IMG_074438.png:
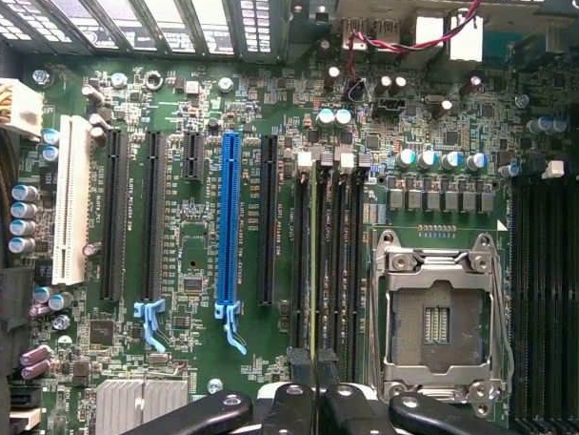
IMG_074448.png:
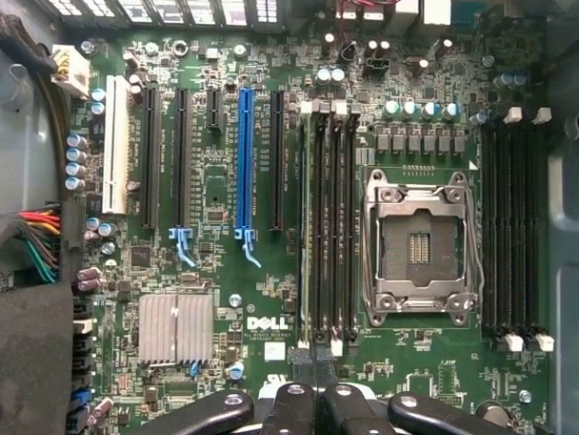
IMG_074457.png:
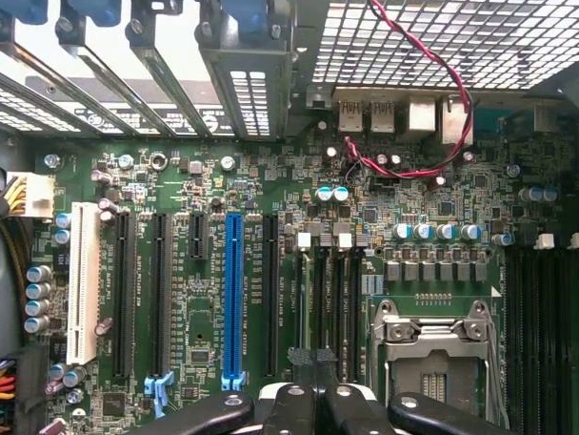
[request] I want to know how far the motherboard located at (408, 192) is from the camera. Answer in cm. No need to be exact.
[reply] 22 centimeters.
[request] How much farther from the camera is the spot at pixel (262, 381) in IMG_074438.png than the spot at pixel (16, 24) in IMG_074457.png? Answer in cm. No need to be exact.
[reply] 9 centimeters.
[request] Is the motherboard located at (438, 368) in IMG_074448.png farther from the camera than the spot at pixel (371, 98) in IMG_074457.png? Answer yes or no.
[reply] Yes.
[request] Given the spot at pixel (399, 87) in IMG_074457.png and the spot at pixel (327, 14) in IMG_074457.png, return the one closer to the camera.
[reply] The spot at pixel (327, 14) in IMG_074457.png.
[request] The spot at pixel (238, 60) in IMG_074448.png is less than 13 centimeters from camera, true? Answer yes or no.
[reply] No.
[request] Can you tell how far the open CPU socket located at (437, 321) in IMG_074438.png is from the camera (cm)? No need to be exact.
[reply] 21 centimeters.
